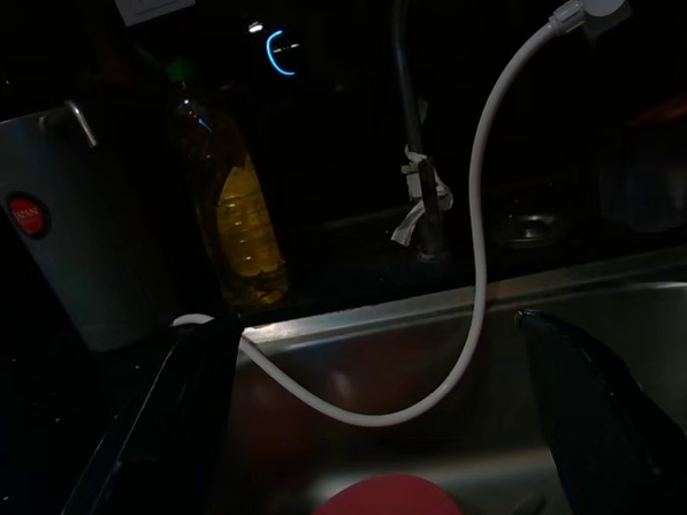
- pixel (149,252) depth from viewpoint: 473 mm.
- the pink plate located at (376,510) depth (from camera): 423 mm.
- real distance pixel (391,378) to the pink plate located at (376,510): 121 mm.
